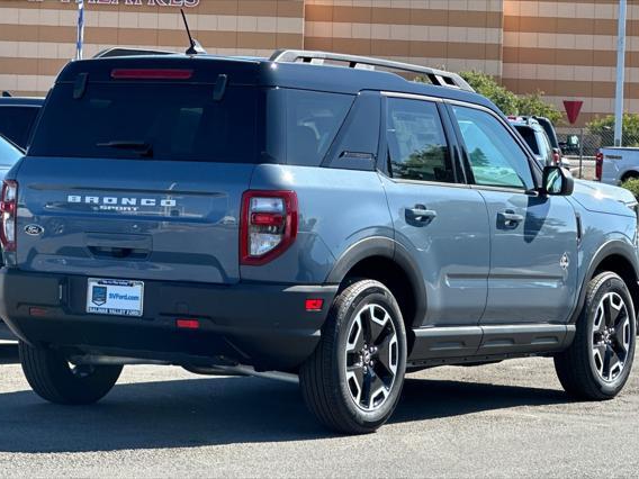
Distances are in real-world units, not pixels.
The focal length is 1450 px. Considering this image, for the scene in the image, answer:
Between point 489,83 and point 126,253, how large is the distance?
52.9 metres

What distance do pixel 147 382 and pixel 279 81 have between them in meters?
2.98

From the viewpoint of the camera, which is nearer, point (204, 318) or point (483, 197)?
point (204, 318)

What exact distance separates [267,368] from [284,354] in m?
0.23

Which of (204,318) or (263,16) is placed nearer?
(204,318)

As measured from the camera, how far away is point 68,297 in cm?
761

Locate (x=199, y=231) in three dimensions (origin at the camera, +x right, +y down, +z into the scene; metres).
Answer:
(-0.61, -0.04, 7.35)

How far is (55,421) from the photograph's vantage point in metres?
8.07

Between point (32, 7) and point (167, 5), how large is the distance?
613 cm

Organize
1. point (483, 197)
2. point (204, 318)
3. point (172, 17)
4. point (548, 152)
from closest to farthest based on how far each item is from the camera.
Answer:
1. point (204, 318)
2. point (483, 197)
3. point (548, 152)
4. point (172, 17)

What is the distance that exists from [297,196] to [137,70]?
4.12ft

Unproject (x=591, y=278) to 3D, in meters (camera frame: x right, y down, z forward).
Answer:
(1.82, 0.26, 9.76)

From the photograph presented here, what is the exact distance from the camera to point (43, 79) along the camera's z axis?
66.8 metres

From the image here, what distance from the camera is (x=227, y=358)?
7.50 m

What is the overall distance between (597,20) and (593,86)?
10.5ft

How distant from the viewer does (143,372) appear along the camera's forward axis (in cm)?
1032

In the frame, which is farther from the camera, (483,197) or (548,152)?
(548,152)

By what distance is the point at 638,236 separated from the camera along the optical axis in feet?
34.1

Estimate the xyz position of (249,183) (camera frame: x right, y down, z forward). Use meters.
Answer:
(-0.35, -0.28, 7.29)

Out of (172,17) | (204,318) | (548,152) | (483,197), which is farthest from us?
(172,17)

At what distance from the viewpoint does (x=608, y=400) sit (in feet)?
32.1

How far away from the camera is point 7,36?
66.3 meters

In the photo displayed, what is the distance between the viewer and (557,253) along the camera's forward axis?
926cm
